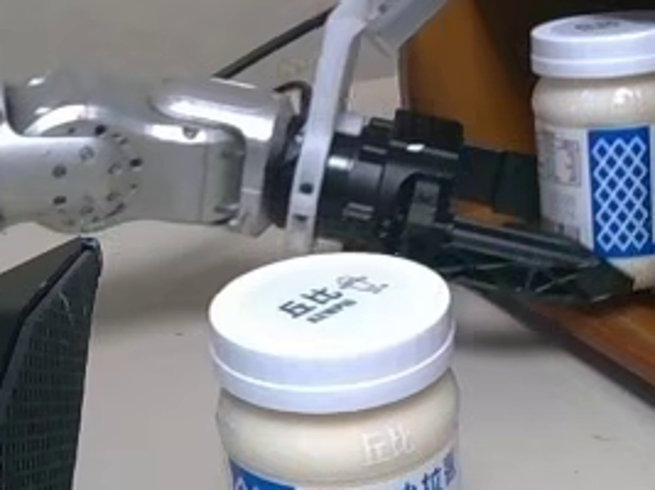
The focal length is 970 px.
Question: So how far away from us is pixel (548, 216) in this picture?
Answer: 378 mm

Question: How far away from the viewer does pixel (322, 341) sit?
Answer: 214 mm

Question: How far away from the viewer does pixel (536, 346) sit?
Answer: 397 mm

